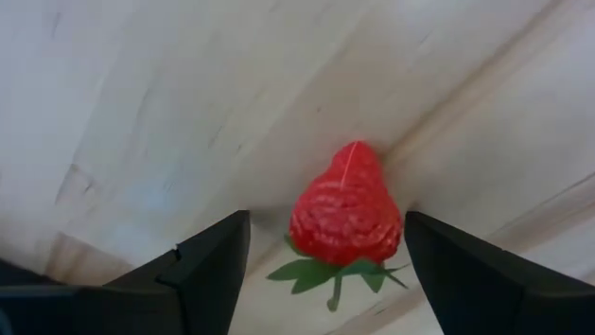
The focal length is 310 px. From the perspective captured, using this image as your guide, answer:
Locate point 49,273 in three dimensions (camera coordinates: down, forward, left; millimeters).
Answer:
(46, 132, 107)

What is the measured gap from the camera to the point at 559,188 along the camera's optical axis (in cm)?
9.5

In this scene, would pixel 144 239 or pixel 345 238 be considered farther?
pixel 144 239

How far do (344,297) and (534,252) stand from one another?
7.5 cm

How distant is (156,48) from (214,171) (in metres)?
0.04

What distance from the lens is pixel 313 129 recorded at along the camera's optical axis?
8.9 centimetres

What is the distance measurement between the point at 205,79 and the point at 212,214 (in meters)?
0.05

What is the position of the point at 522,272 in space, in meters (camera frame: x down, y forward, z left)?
(0.022, 0.063, -0.047)

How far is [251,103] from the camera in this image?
0.09 meters

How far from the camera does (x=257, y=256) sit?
12.0 centimetres

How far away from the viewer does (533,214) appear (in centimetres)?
10.2

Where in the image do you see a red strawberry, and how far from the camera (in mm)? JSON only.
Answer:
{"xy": [346, 210], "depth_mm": 81}

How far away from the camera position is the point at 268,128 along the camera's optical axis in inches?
3.51

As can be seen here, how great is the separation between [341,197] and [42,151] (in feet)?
0.31

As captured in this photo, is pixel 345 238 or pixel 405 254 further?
pixel 405 254

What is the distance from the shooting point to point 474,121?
0.276 ft

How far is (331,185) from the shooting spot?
0.08 meters

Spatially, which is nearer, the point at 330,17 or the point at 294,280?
the point at 330,17
